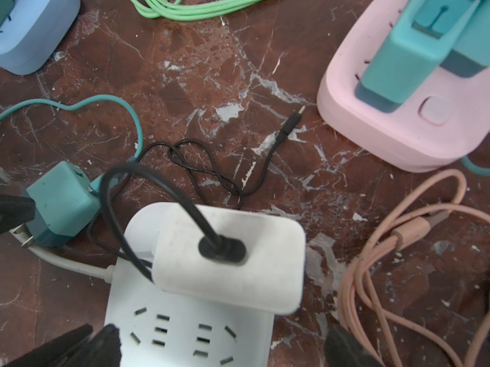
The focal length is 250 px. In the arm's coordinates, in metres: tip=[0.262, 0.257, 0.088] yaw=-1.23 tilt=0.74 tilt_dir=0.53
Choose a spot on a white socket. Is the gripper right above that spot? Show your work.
White socket: at (192, 358)
Going straight down, the gripper lands at: (232, 312)
Error right in the image ≈ -0.023 m
Error up in the image ≈ -0.023 m
Image right, in the arm's axes = (cos(yaw), sin(yaw)) = (cos(-1.23), sin(-1.23)) = (0.334, -0.942)
Image up, in the arm's axes = (-sin(yaw), cos(yaw)) = (0.942, 0.334)
Move = error right × image right + error up × image up = -0.023 × (0.334, -0.942) + (-0.023) × (0.942, 0.334) = (-0.029, 0.014) m
Target = tip + move = (0.262, 0.257) + (-0.029, 0.014) = (0.233, 0.271) m
Distance to move = √((-0.029)² + 0.014²) = 0.032 m
Lined up (within 0.02 m)? 0.032 ≥ 0.02, so no
